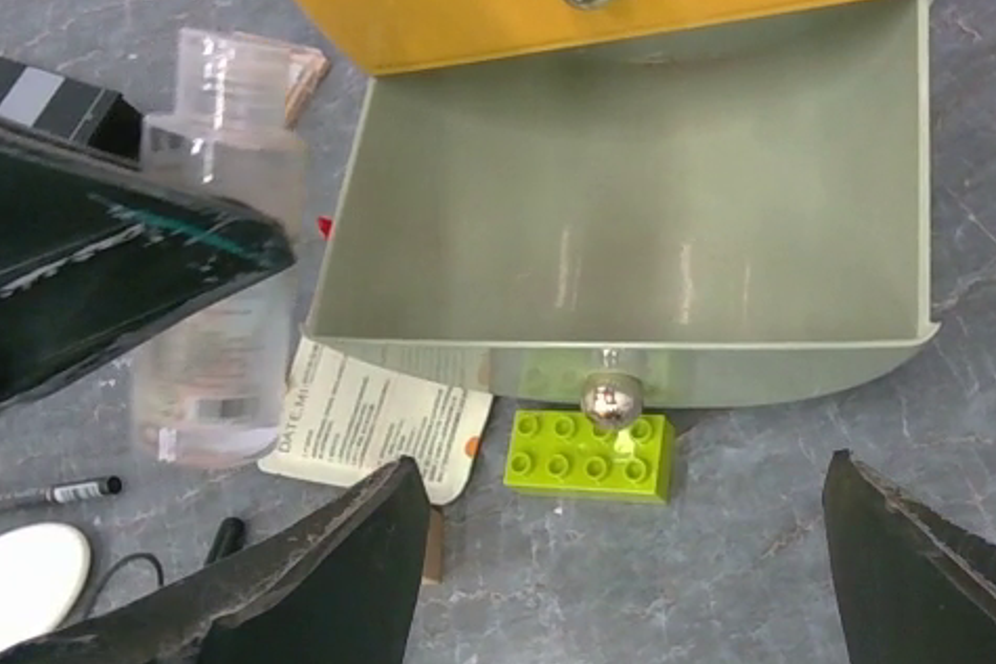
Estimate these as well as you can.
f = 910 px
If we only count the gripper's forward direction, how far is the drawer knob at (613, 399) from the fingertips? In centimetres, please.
11.5 cm.
